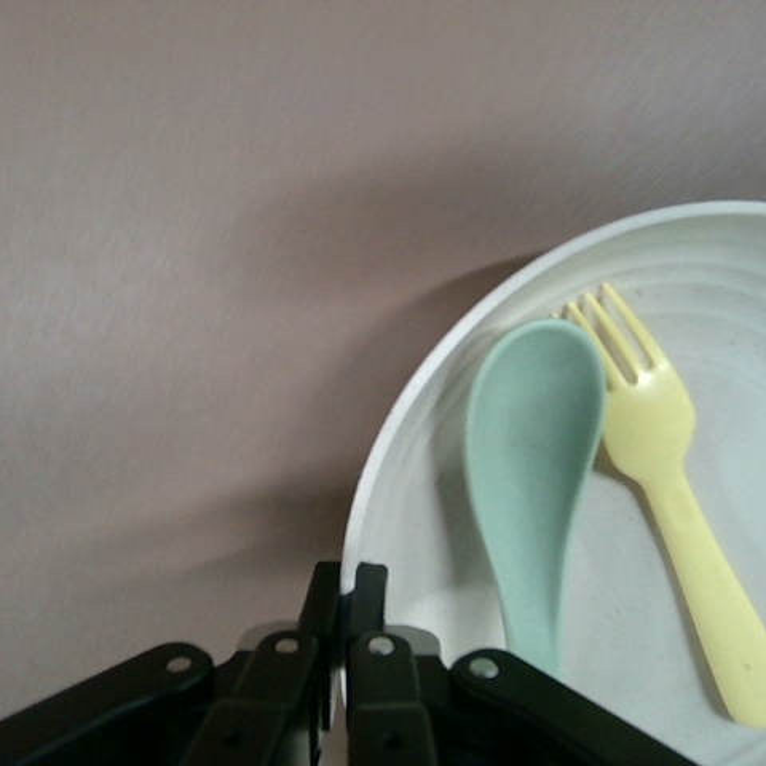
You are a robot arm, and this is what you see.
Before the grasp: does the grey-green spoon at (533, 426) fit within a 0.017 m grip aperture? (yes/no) No
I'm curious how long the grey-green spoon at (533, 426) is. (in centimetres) Around 8.1 cm
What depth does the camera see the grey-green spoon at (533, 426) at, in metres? Around 0.170 m
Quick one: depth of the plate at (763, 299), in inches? Around 6.7 in
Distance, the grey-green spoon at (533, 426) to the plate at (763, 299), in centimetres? Around 7.4 cm
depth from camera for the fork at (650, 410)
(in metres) Around 0.177 m
